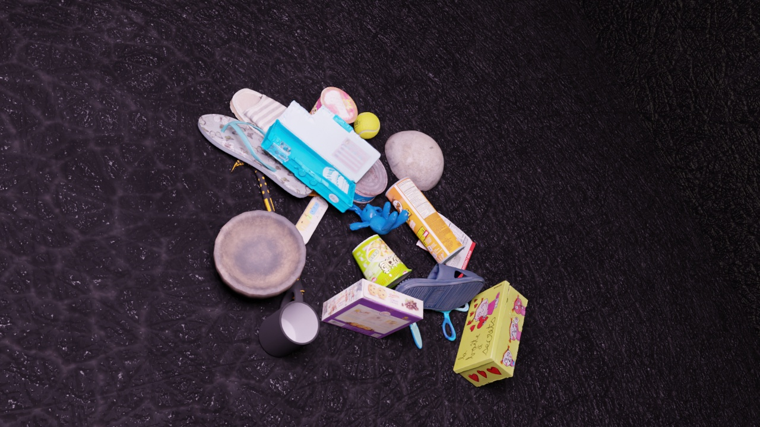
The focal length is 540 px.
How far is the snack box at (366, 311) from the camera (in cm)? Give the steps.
Endpoints: (333, 296), (416, 322)
Actual span ≈ 17.0 cm
Span in pixels = √((416 - 333)² + (322 - 296)²) = 87 px
Depth = focal length × actual span / span in pixels = 540 × 17.0 / 87 = 105.5 cm
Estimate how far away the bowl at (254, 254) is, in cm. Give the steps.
Endpoints: (213, 254), (306, 254)
Actual span ≈ 16.9 cm
Span in pixels = 306 - 213 = 93 px
Depth = focal length × actual span / span in pixels = 540 × 16.9 / 93 = 98.1 cm
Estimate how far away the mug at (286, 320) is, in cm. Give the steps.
Endpoints: (309, 304), (268, 354)
Actual span ≈ 11.6 cm
Span in pixels = √((309 - 268)² + (354 - 304)²) = 65 px
Depth = focal length × actual span / span in pixels = 540 × 11.6 / 65 = 96.4 cm
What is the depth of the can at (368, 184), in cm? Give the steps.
Endpoints: (384, 167), (353, 201)
Actual span ≈ 10.9 cm
Span in pixels = √((384 - 353)² + (201 - 167)²) = 46 px
Depth = focal length × actual span / span in pixels = 540 × 10.9 / 46 = 128.0 cm
